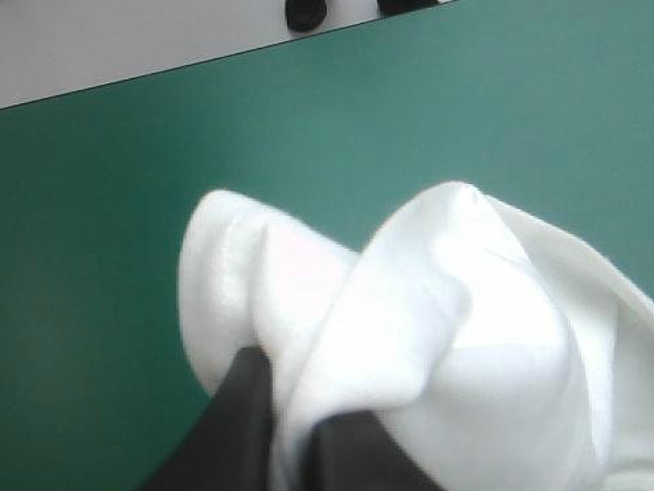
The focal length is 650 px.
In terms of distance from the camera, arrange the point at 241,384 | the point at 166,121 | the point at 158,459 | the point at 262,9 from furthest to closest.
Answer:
the point at 262,9
the point at 166,121
the point at 158,459
the point at 241,384

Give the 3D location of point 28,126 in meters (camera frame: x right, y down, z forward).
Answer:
(-0.273, -0.109, 0.584)

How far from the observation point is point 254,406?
0.306 feet

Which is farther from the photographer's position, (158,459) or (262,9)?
(262,9)

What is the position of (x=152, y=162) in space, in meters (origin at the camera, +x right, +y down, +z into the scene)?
(-0.149, -0.072, 0.550)

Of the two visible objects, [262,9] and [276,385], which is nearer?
[276,385]

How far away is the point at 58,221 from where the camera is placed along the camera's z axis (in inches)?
20.71

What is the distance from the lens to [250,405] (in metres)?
0.09

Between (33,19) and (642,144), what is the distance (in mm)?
1908

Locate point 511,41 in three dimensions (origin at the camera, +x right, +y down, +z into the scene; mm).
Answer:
(162, -181, 587)

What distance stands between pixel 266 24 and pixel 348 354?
1.86 meters

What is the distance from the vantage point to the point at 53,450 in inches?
16.95

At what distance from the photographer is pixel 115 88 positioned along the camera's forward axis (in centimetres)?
60.1

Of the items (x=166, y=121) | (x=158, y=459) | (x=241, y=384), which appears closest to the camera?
(x=241, y=384)

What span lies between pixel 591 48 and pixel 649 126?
0.305ft

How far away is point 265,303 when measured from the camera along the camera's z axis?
116mm

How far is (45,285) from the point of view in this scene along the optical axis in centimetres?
49.6

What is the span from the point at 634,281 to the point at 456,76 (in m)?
0.23

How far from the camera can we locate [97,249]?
1.671 feet

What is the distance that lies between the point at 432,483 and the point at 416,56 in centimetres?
55.2

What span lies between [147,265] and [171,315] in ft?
0.16

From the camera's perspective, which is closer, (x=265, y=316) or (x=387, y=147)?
(x=265, y=316)

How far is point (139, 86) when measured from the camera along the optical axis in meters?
0.60
